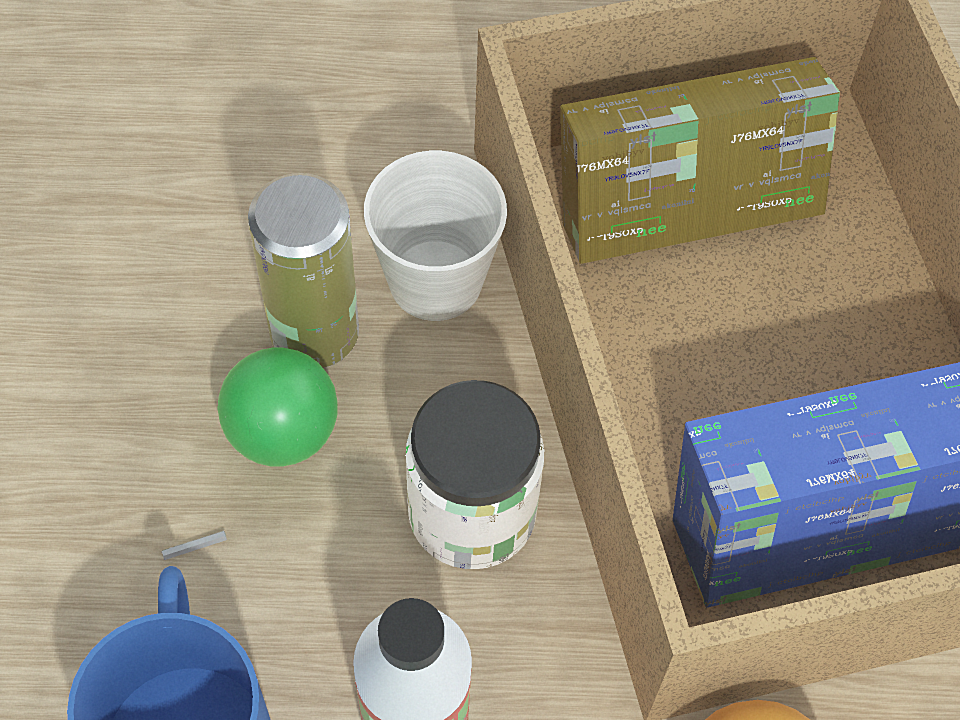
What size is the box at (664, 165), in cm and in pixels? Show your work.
Real span ≈ 16.2 cm
Endpoints: (562, 185), (834, 134)
Span in pixels = √((834 − 562)² + (185 − 134)²) = 277 px
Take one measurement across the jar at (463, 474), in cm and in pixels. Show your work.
Real span ≈ 6.9 cm
Endpoints: (407, 474), (541, 474)
Span in pixels = 541 − 407 = 134 px
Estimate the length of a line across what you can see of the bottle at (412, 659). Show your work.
Real span ≈ 5.4 cm
Endpoints: (354, 659), (470, 659)
Span in pixels = 470 − 354 = 116 px
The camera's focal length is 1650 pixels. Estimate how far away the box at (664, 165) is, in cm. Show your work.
Depth = focal length × real span / span in pixels = 1650 × 16.2 / 277 = 96.5 cm
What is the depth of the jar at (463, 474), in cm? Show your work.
Depth = focal length × real span / span in pixels = 1650 × 6.9 / 134 = 85.0 cm
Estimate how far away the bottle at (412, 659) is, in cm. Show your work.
Depth = focal length × real span / span in pixels = 1650 × 5.4 / 116 = 76.8 cm
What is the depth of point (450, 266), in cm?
91.4
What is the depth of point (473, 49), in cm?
108.3
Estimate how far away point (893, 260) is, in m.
1.011
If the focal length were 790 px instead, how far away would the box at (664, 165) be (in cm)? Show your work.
Depth = focal length × real span / span in pixels = 790 × 16.2 / 277 = 46.2 cm
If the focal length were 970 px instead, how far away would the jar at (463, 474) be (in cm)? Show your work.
Depth = focal length × real span / span in pixels = 970 × 6.9 / 134 = 49.9 cm
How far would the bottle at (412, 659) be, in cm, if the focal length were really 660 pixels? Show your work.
Depth = focal length × real span / span in pixels = 660 × 5.4 / 116 = 30.7 cm
